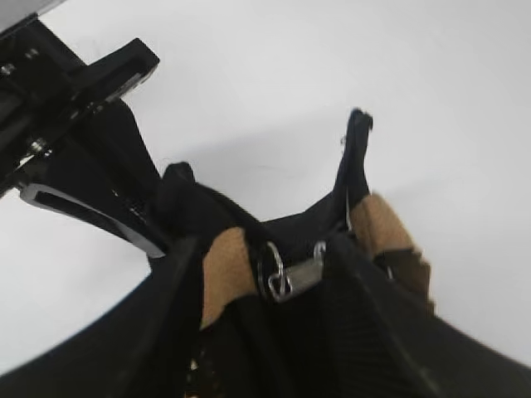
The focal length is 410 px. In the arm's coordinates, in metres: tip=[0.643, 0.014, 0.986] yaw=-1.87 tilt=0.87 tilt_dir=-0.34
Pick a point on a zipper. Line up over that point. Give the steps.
Zipper: pixel (290, 274)
Going straight down, the gripper lands at: (257, 288)
Offset right in the picture: about 0.012 m
Offset up in the picture: about 0.005 m
Picture right, in the arm's axes = (cos(yaw), sin(yaw)) = (cos(-1.87), sin(-1.87)) = (-0.295, -0.956)
Picture up, in the arm's axes = (-sin(yaw), cos(yaw)) = (0.956, -0.295)
Move = offset right * picture right + offset up * picture up = 0.012 * (-0.295, -0.956) + 0.005 * (0.956, -0.295) = (0.001, -0.013) m
New position = tip + move = (0.643, 0.014) + (0.001, -0.013) = (0.644, 0.001) m
Length of the move = sqrt(0.001^2 + (-0.013)^2) = 0.013 m
Lined up before the move (within 0.02 m)? 0.013 < 0.02, so yes
